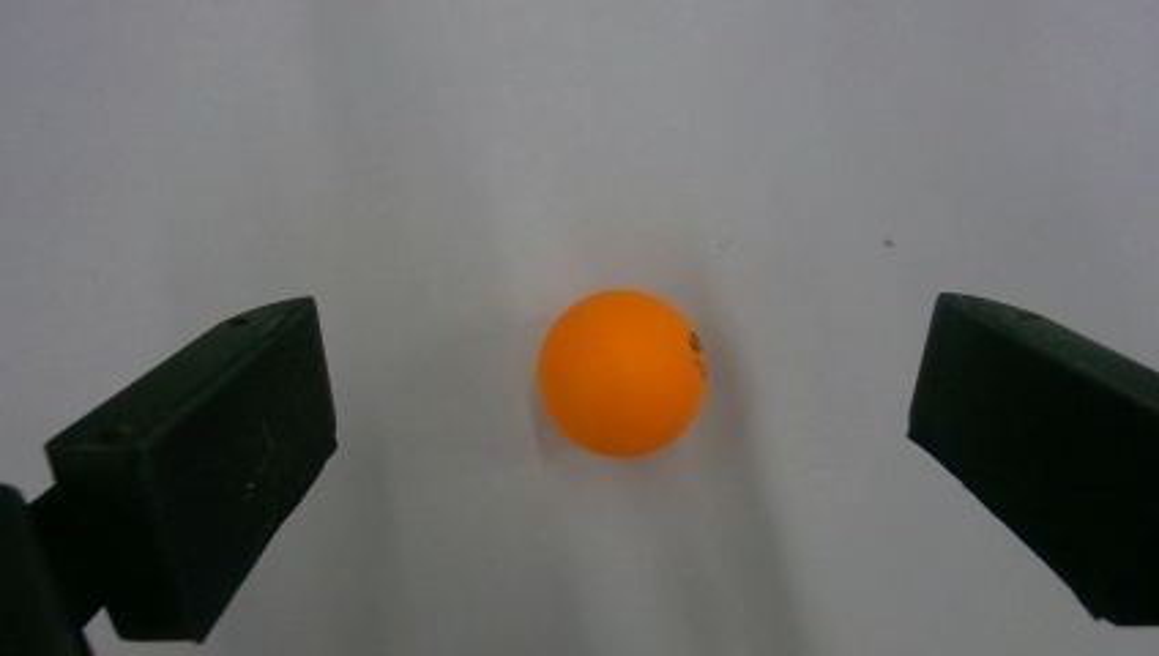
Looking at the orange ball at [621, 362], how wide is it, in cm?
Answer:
Something like 3.8 cm.
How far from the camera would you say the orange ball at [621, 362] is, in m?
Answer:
Roughly 0.130 m from the viewpoint.
